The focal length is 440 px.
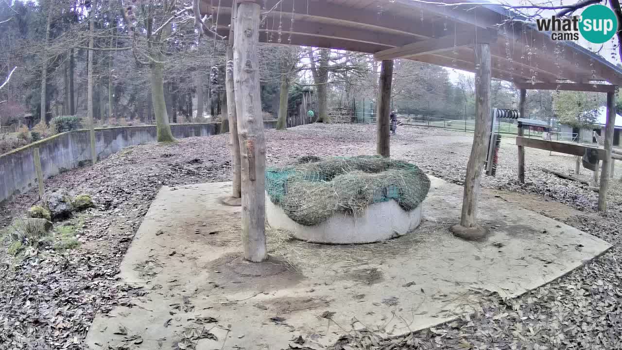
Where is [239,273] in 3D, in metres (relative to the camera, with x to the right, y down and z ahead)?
(-0.77, 1.07, 4.72)

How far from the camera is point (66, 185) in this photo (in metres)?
11.3

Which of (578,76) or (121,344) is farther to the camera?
(578,76)

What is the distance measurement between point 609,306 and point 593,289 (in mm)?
293

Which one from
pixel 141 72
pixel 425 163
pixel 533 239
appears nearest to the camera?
pixel 533 239

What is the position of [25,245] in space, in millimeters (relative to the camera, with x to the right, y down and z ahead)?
(-3682, 910, 5605)

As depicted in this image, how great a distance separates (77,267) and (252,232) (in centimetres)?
204

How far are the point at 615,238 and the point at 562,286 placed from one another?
265cm

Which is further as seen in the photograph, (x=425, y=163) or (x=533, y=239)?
(x=425, y=163)

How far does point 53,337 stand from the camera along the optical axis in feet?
11.6

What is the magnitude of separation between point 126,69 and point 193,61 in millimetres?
10765

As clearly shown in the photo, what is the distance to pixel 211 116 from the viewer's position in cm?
2805

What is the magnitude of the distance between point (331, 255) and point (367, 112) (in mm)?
26499

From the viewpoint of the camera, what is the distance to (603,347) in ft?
12.2

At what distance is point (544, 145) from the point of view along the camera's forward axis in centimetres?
933

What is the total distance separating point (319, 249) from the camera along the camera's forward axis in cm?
559

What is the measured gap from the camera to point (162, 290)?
14.3 feet

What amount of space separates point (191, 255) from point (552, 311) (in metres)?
3.96

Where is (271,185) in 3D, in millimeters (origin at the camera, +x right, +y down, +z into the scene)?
(-565, 158, 6285)

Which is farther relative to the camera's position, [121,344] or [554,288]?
[554,288]

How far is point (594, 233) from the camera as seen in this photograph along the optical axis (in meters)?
6.72

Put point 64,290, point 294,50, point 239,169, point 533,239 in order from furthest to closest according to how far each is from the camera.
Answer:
point 294,50
point 239,169
point 533,239
point 64,290

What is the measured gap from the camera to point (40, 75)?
2220 centimetres
